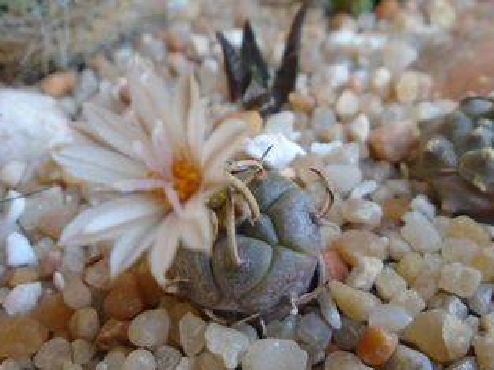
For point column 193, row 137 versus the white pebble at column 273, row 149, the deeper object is the white pebble at column 273, row 149.
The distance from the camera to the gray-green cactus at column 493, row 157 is 19.8 centimetres.
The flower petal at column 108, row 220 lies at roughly 15.8 centimetres from the camera.
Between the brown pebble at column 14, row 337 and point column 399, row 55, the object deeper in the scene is point column 399, row 55.
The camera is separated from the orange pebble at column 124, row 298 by 18.8 centimetres.
